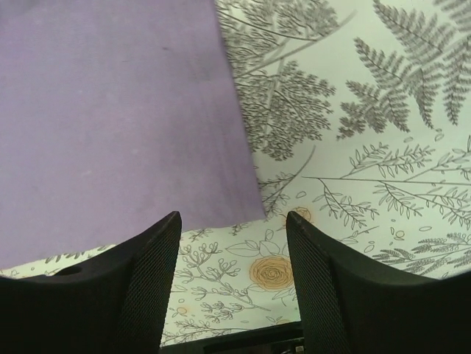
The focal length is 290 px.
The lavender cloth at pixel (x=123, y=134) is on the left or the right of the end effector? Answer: left
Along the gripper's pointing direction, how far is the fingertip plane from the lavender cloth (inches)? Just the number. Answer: 2.2
